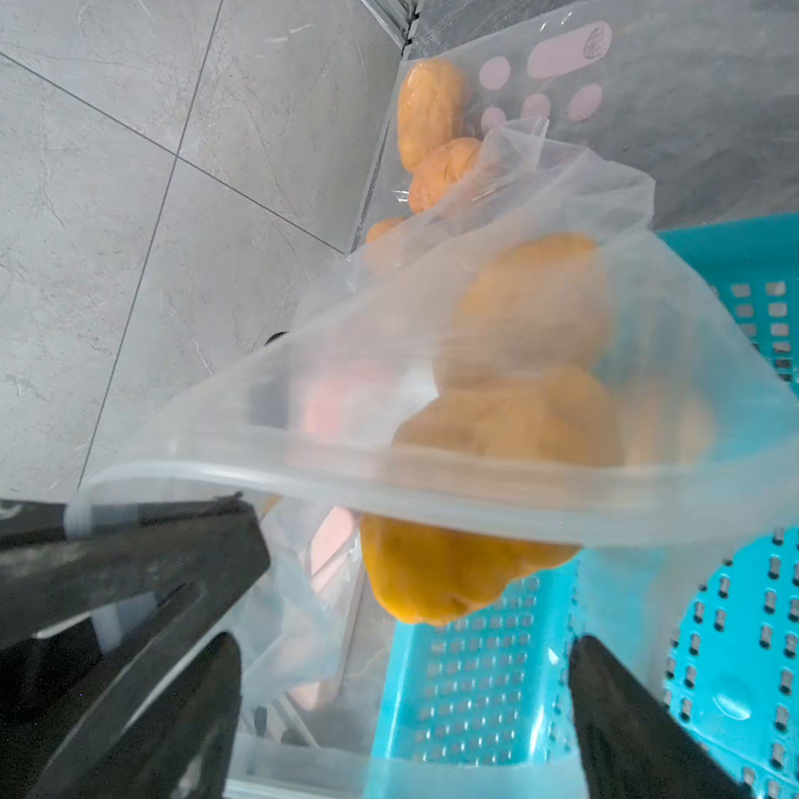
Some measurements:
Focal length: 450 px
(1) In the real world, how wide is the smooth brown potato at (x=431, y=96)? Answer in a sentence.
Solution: The breadth of the smooth brown potato at (x=431, y=96) is about 0.058 metres.
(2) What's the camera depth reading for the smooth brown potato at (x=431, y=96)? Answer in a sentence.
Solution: The range from the camera to the smooth brown potato at (x=431, y=96) is 0.385 metres.
